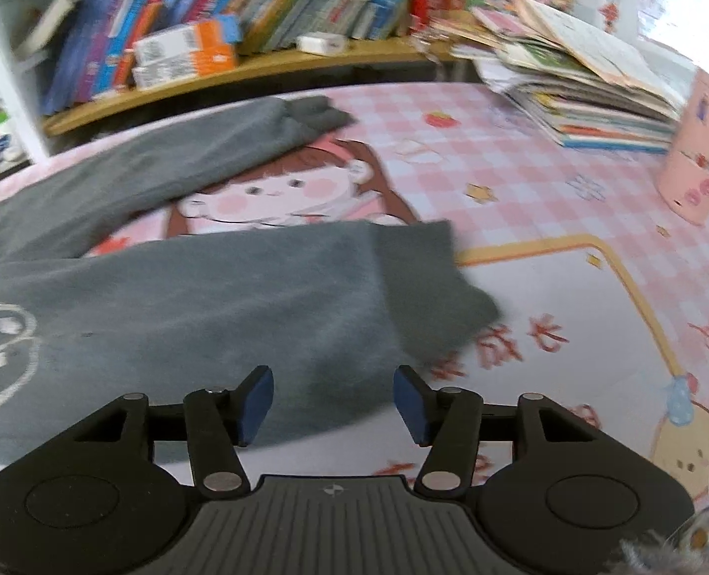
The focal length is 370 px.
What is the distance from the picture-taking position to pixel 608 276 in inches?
9.22

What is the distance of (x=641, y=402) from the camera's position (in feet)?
0.563

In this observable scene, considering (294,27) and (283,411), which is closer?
(283,411)

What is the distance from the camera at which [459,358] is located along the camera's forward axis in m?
0.200

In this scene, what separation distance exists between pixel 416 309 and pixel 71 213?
1.137 feet

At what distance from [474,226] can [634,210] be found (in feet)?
0.626

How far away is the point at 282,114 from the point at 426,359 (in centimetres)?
29.1

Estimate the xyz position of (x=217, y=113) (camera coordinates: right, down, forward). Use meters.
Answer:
(-0.159, -0.206, 0.380)

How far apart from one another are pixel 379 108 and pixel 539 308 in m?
0.296

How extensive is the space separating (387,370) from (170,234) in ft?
0.674

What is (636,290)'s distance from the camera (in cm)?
22.5

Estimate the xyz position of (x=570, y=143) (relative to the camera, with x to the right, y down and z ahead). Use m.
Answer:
(0.247, -0.161, 0.346)

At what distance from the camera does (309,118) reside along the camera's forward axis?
1.163 feet

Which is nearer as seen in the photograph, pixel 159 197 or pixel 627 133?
pixel 159 197

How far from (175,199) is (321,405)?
9.29 inches

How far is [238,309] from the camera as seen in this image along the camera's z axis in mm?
208

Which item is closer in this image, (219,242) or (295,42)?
(219,242)

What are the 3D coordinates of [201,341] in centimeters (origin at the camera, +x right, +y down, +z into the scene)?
(-8.8, 3.1, 20.0)

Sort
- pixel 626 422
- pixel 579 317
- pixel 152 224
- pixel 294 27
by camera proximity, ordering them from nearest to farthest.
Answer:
pixel 626 422
pixel 579 317
pixel 152 224
pixel 294 27

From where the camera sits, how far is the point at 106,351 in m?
0.198

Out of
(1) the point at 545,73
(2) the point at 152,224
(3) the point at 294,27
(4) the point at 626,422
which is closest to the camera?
(4) the point at 626,422

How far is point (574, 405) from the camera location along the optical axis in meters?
0.177

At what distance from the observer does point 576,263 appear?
9.57 inches
